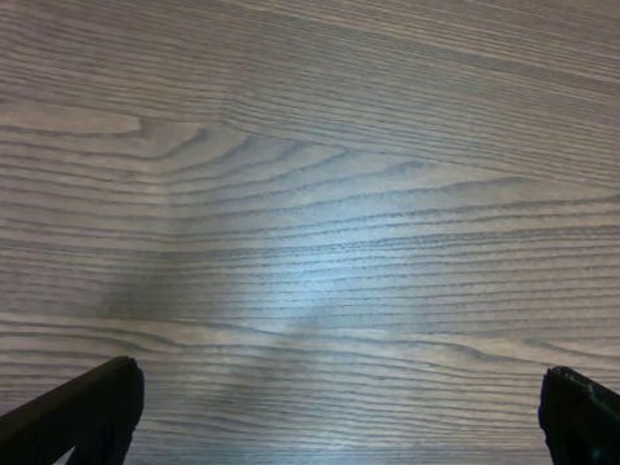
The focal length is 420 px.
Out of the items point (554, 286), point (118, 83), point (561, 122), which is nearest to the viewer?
point (118, 83)

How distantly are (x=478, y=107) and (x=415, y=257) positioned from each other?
126mm

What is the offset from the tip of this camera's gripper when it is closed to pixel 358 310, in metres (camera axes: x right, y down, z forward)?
(0.025, 0.017, 0.175)

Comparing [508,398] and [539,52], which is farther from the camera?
[539,52]

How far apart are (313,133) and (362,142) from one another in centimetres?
3.4

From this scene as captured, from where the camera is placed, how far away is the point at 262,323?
261mm

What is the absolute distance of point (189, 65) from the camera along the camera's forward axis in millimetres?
278

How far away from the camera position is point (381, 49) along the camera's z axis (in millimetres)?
299

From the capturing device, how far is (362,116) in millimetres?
290

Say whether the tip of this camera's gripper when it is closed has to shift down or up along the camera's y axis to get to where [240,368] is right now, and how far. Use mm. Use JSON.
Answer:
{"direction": "down", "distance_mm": 48}

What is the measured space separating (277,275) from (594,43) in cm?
32.4

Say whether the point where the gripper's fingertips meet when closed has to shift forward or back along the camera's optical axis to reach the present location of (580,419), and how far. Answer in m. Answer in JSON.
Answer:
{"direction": "back", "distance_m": 0.019}

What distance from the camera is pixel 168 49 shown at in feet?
0.909

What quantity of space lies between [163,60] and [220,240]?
12.2cm

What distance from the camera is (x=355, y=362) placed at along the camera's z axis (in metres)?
0.265

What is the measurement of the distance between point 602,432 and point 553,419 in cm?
1.7

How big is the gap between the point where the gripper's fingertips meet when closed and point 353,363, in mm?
179

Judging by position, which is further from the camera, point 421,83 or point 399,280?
point 421,83

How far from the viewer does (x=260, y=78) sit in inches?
11.14

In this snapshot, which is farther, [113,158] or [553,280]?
[553,280]

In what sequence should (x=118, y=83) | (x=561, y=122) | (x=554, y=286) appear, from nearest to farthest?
(x=118, y=83) → (x=554, y=286) → (x=561, y=122)

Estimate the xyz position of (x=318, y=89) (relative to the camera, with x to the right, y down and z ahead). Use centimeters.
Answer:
(0.6, -9.8, 28.8)

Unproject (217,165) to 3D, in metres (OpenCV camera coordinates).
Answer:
(-0.058, -0.042, 0.271)

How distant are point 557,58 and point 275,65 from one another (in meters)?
0.227

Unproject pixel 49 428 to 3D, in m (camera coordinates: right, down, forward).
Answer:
(-0.042, 0.032, 0.071)

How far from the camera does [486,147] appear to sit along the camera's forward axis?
301 mm

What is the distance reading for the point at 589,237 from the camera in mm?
303
